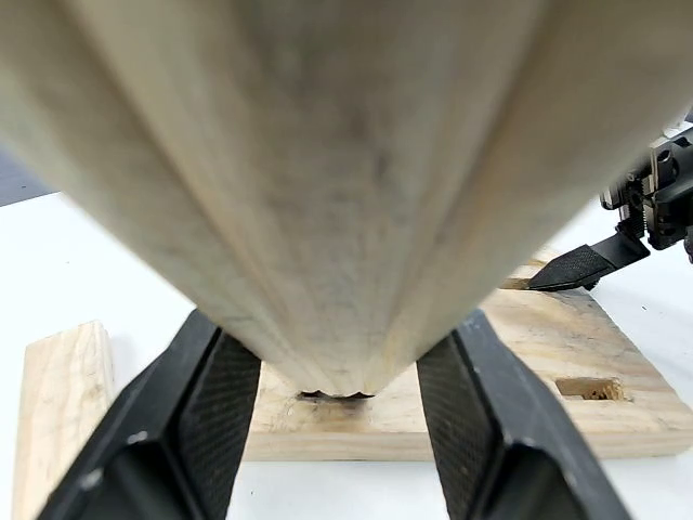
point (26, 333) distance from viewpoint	0.193 m
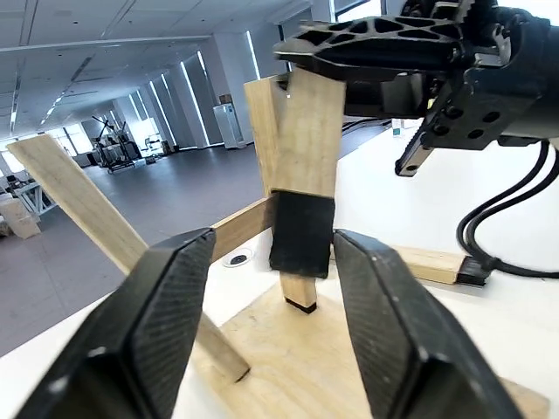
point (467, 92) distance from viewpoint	0.106 m
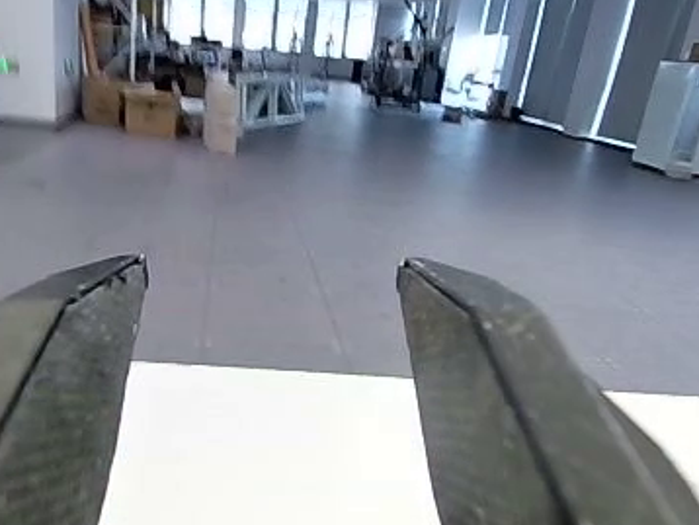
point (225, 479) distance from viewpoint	0.362 m
